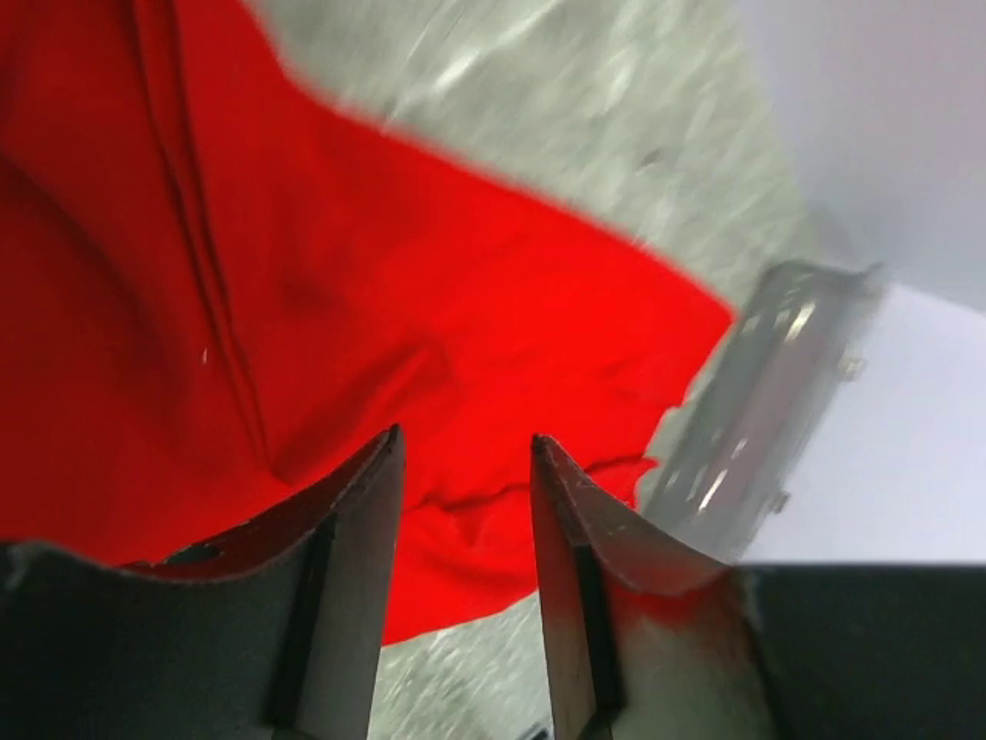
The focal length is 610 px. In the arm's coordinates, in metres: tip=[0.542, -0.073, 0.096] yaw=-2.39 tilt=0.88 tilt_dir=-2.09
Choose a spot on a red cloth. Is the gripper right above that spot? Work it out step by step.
Red cloth: pixel (251, 281)
Spot straight below the gripper: (306, 341)
Gap right in the picture ≈ -0.011 m
Gap up in the picture ≈ 0.026 m
Picture right, in the arm's axes = (cos(yaw), sin(yaw)) = (cos(-2.39), sin(-2.39)) = (-0.731, -0.683)
Picture up, in the arm's axes = (-sin(yaw), cos(yaw)) = (0.683, -0.731)
Move = gap right × picture right + gap up × picture up = -0.011 × (-0.731, -0.683) + 0.026 × (0.683, -0.731) = (0.026, -0.011) m
Target = tip + move = (0.542, -0.073) + (0.026, -0.011) = (0.568, -0.084) m
Distance to move = √(0.026² + (-0.011)²) = 0.028 m
Lined up (within 0.02 m)? 0.028 ≥ 0.02, so no
